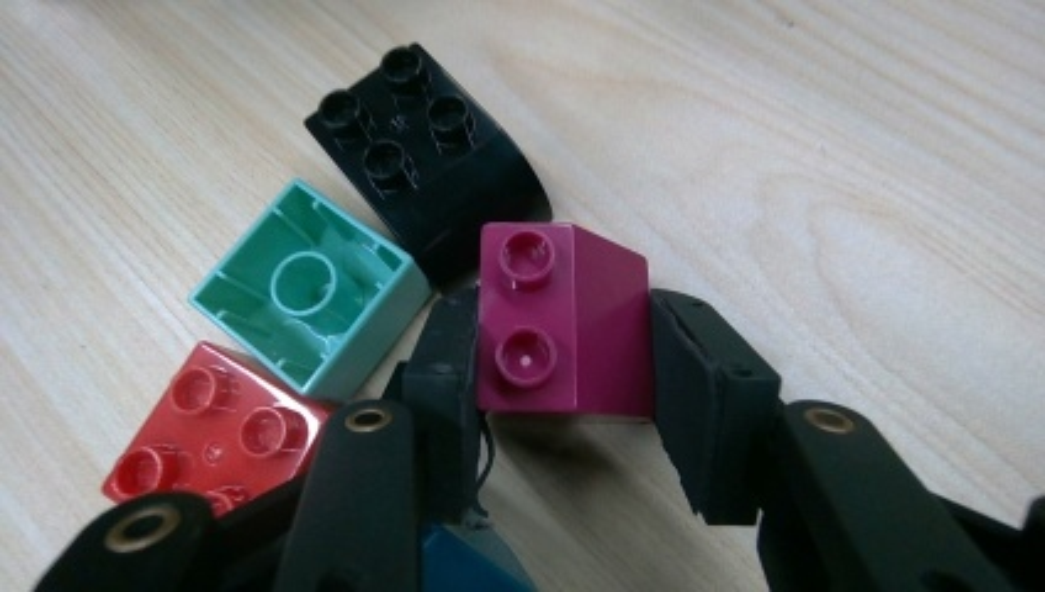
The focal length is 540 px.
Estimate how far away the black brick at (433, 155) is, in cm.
11.3
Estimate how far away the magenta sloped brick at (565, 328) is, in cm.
8.0
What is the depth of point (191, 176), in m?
0.137
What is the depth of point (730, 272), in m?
0.121
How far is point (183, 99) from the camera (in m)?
0.145
